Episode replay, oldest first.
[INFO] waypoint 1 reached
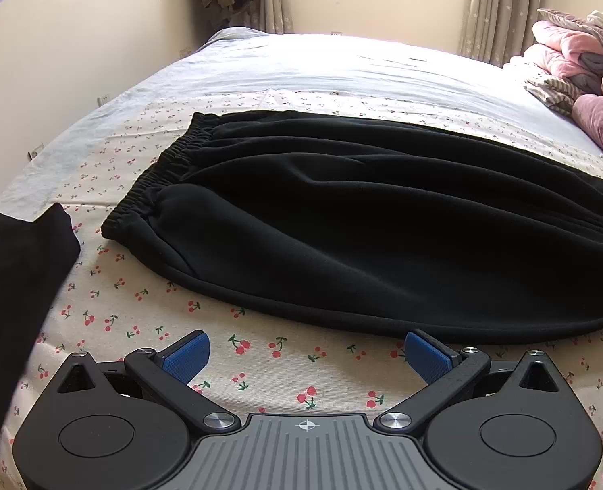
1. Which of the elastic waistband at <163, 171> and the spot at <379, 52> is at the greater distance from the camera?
The spot at <379, 52>, I'd say.
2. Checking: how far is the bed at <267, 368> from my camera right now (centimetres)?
I'd say 19.9 centimeters.
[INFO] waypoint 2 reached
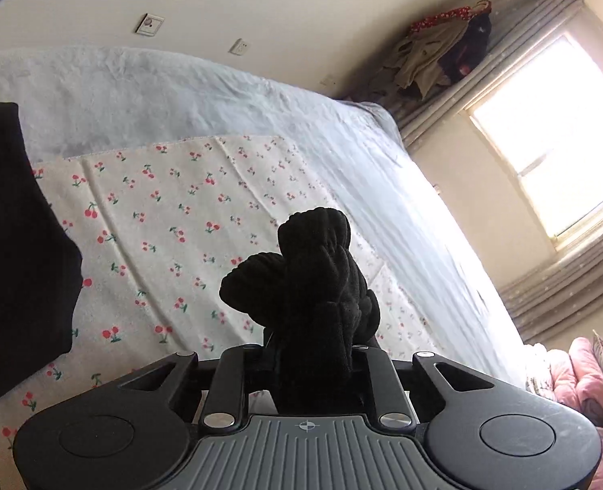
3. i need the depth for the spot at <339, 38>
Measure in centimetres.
The depth is 148.6 centimeters.
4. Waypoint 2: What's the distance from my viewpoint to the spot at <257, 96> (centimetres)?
About 54.8 centimeters.
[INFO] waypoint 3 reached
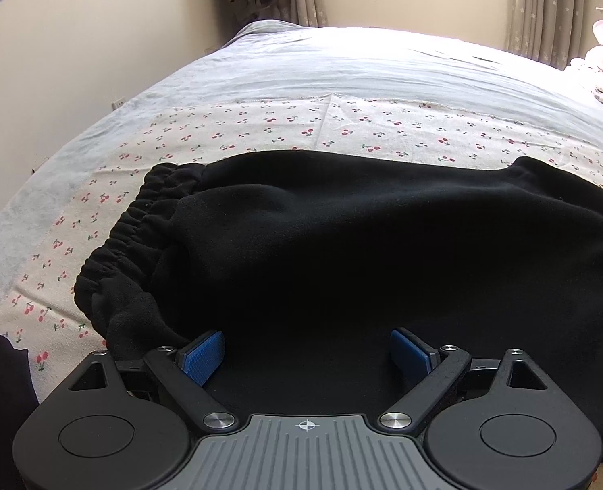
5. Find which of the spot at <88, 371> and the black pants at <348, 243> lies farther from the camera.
My answer is the black pants at <348, 243>.
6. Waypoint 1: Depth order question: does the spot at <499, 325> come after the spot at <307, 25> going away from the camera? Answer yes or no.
No
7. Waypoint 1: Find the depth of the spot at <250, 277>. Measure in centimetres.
The spot at <250, 277> sits about 23.8 centimeters away.
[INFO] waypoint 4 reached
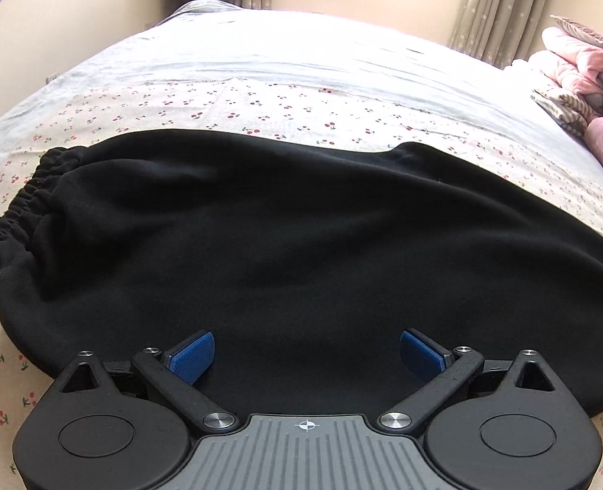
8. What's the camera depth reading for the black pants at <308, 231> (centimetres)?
Looks like 20.2 centimeters.
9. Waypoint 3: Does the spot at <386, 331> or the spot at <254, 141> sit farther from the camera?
The more distant is the spot at <254, 141>.
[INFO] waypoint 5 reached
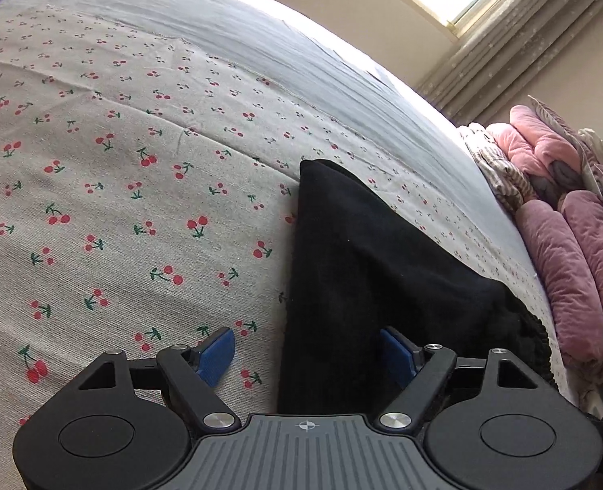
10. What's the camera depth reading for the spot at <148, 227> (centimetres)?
It's 15.8 centimeters away.
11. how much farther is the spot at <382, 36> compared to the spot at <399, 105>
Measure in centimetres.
That's about 102.3 centimeters.
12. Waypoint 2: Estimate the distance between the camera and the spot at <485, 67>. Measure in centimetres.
Estimated at 157.3 centimeters.
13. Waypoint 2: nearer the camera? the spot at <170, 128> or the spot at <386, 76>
The spot at <170, 128> is nearer.
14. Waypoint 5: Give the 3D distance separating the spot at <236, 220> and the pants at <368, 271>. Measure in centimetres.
It comes to 9.2 centimeters.
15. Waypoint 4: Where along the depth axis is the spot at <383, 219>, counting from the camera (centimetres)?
The depth is 21.8 centimeters.
